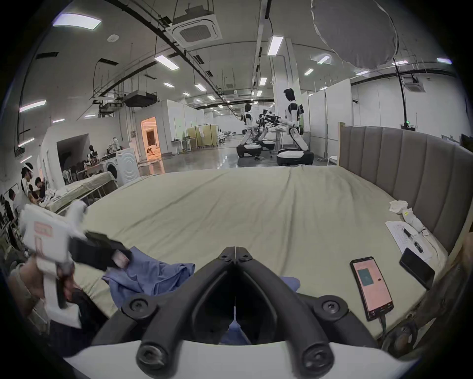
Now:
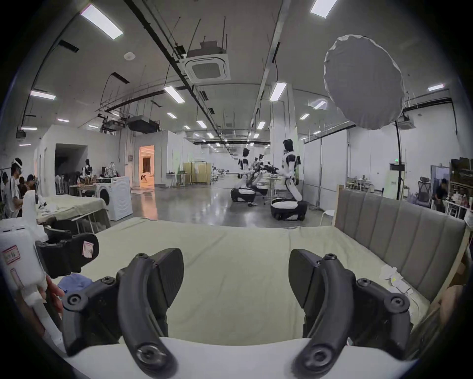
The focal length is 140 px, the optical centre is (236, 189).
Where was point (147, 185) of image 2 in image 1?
[154, 157]
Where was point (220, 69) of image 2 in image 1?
[209, 30]
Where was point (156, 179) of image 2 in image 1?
[162, 149]
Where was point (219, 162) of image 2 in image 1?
[224, 124]
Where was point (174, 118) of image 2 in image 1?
[171, 87]
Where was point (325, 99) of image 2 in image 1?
[328, 54]
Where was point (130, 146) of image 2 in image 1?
[131, 123]
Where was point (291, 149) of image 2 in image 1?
[293, 99]
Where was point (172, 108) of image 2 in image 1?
[167, 78]
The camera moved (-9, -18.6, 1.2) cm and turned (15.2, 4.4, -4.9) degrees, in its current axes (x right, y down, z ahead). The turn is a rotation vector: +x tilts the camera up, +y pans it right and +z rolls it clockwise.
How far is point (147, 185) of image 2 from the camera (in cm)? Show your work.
Same point in image 1: (154, 157)
Lens distortion: too large to triangulate
Depth by eye ≈ 685.1 cm
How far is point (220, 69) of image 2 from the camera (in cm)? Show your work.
Same point in image 1: (209, 30)
Lens distortion: too large to triangulate
Depth by eye ≈ 241.1 cm
